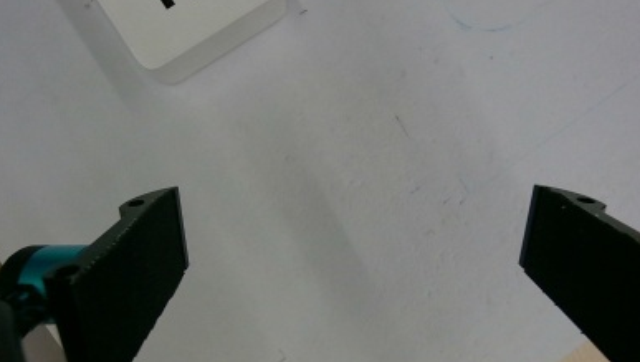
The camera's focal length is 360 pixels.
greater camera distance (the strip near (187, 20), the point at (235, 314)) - The point at (235, 314).
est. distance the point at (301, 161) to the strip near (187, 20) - 10 cm.
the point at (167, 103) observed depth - 21 cm.
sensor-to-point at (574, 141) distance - 23 cm.
